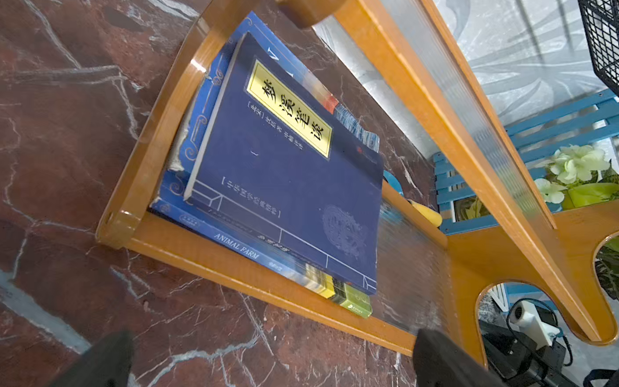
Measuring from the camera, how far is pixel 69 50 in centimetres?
16.2

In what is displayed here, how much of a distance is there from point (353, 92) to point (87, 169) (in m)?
0.409

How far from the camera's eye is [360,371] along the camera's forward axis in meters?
0.293

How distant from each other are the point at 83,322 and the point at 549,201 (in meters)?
0.588

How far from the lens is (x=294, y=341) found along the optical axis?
0.786 feet

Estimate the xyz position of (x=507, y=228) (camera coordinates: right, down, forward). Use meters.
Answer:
(0.111, 0.018, 0.187)

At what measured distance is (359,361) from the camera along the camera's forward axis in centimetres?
29.6

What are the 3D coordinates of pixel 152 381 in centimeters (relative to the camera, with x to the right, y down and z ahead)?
(-8.5, 9.4, 15.4)

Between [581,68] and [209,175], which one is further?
[581,68]

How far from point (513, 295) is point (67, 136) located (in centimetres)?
87.1

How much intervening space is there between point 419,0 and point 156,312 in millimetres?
242

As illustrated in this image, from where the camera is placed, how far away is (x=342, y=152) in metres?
0.273

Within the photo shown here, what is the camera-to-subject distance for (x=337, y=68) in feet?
1.532

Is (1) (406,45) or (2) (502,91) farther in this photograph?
(2) (502,91)

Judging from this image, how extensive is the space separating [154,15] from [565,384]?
1.985ft

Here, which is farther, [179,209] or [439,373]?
[179,209]

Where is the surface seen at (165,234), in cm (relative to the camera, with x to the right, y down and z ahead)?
(-7.8, 2.1, 15.3)

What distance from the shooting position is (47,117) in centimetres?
14.4

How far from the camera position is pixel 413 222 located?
0.461 meters

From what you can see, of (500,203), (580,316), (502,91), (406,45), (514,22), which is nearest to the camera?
(406,45)

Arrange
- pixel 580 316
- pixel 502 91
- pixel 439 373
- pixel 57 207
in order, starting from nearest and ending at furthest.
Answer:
pixel 439 373, pixel 57 207, pixel 580 316, pixel 502 91

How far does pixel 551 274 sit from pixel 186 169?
0.269 meters

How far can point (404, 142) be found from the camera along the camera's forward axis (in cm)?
59.6
